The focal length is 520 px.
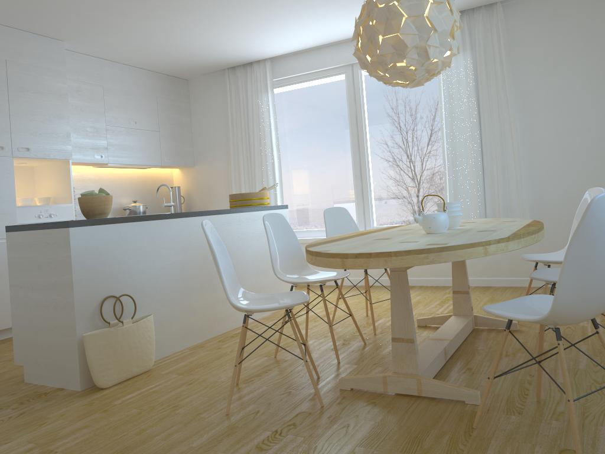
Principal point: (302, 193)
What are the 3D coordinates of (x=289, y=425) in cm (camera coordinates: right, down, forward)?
(-5, 99, 224)

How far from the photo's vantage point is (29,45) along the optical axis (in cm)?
476

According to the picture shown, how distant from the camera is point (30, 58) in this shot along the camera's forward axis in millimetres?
4759

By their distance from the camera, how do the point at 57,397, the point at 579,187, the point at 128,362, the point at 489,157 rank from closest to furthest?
the point at 57,397 → the point at 128,362 → the point at 579,187 → the point at 489,157

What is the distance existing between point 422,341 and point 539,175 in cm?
237

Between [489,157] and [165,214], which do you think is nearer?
[165,214]

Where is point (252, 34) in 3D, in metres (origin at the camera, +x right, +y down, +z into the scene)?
(-0.51, -1.62, 5.32)

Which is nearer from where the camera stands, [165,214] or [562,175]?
[165,214]

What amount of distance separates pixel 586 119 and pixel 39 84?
196 inches

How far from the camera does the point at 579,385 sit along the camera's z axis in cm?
243

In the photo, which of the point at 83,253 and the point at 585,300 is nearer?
the point at 585,300

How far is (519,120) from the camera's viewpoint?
4957 mm

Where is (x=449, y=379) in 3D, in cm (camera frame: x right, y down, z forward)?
(74, 94, 263)

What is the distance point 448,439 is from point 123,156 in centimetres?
484

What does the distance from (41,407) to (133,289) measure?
0.83 m

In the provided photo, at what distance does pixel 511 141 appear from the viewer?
494 centimetres

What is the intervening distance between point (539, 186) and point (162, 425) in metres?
3.97

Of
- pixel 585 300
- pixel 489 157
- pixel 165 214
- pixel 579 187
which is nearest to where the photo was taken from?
pixel 585 300

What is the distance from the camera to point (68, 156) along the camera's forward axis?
16.5 feet

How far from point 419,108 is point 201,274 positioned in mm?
2981

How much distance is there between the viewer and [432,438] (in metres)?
2.01

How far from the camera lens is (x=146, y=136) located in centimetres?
621

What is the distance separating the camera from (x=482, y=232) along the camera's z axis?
103 inches
